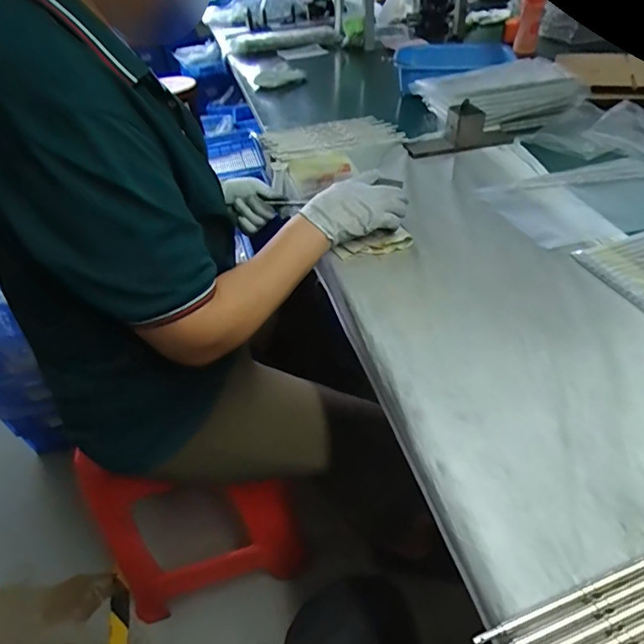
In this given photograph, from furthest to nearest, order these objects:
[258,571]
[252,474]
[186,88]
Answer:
[186,88] > [258,571] > [252,474]

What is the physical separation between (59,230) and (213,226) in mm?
199

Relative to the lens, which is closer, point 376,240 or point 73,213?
point 73,213

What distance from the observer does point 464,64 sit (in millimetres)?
1258

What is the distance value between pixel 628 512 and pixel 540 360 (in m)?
0.163

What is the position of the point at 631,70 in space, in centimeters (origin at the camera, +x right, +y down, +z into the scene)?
(73.8, -59.8, 112.2)

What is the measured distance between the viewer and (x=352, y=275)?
619 millimetres

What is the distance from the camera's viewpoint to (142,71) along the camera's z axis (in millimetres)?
470

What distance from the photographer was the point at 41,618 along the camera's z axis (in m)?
1.077

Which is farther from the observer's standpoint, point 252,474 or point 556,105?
point 556,105

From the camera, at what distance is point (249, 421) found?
681 mm

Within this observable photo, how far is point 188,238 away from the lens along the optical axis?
489mm

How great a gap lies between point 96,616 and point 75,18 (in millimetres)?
1195

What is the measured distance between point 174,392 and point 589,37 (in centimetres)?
153.9

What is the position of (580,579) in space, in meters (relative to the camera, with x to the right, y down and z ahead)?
(0.184, 0.183, 0.335)

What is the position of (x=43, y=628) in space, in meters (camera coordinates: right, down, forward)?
(-0.631, 0.694, 1.066)

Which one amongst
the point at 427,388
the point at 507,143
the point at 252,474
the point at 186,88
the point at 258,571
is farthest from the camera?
the point at 186,88

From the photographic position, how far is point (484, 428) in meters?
0.436

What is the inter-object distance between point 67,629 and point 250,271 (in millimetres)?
1034

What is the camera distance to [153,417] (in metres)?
0.657

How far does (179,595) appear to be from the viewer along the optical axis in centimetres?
99.9

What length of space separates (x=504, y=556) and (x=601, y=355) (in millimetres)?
260

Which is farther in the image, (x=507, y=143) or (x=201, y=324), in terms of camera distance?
(x=507, y=143)
